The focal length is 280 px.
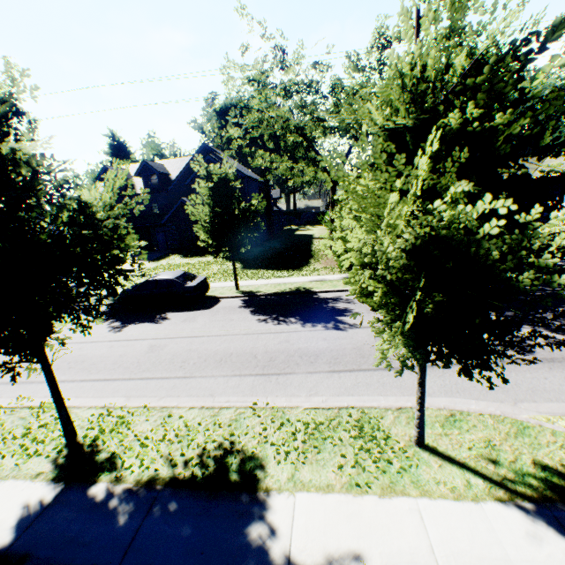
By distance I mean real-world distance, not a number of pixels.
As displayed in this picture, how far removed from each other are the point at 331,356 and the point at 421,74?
693cm

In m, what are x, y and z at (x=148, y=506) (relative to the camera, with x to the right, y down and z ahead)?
(-2.09, 3.49, 4.41)

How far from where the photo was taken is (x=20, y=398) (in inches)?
311

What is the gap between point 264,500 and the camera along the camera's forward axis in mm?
4305

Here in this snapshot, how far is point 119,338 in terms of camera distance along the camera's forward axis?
11.4 metres

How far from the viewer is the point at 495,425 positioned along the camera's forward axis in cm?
523

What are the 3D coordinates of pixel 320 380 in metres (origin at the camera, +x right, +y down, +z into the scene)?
(0.97, 2.55, 7.31)

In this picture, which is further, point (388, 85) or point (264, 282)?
point (264, 282)

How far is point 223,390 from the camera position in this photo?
732cm

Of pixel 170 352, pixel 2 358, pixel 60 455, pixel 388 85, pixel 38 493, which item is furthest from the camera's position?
pixel 2 358

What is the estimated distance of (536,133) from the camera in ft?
8.61

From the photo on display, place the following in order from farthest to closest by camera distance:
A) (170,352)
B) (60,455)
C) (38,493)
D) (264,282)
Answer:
(264,282), (170,352), (60,455), (38,493)

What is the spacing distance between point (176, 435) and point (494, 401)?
21.9ft

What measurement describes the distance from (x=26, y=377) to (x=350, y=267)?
1722cm

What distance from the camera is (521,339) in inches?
160

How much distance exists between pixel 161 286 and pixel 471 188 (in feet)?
47.5

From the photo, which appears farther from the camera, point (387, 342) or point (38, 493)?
point (38, 493)

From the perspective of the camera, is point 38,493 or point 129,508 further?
point 38,493

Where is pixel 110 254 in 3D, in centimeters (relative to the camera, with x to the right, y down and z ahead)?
(-386, -63, 636)

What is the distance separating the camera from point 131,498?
456 centimetres

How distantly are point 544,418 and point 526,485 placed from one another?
190 centimetres

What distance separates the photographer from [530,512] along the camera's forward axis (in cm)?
379

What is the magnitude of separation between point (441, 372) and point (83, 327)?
8246 mm
